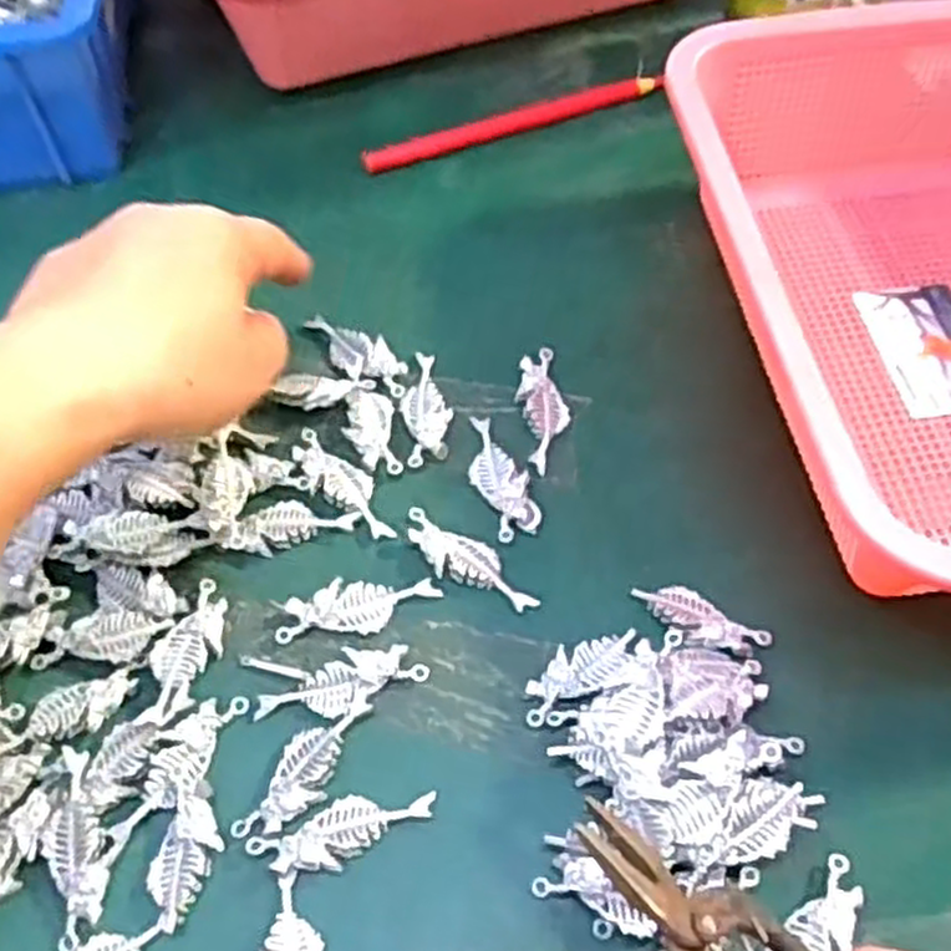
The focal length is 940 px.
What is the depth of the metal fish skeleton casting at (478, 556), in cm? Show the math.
Edges: (406, 530), (540, 604)
True size ≈ 5.6 cm
Apparent size = √((540 - 406)² + (604 - 530)²) = 153 px
Depth = focal length × true size / apparent size = 940 × 5.6 / 153 = 34.4 cm
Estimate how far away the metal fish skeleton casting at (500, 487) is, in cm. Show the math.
Edges: (471, 417), (532, 535)
True size ≈ 5.1 cm
Apparent size = √((532 - 471)² + (535 - 417)²) = 133 px
Depth = focal length × true size / apparent size = 940 × 5.1 / 133 = 36.0 cm
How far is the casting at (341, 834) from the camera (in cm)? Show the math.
Edges: (268, 867), (435, 791)
True size ≈ 5.7 cm
Apparent size = √((435 - 268)² + (867 - 791)²) = 183 px
Depth = focal length × true size / apparent size = 940 × 5.7 / 183 = 29.3 cm
